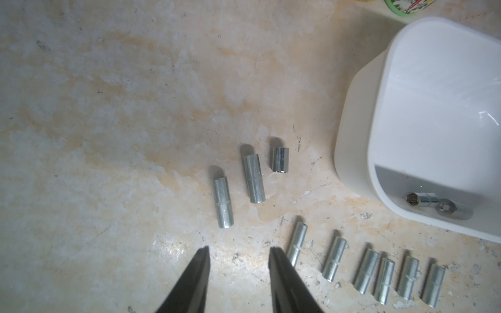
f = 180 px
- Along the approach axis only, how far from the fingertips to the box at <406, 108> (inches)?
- 6.1 inches
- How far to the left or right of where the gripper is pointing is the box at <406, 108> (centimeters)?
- Right: 20.1 centimeters
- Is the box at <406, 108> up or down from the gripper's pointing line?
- Up
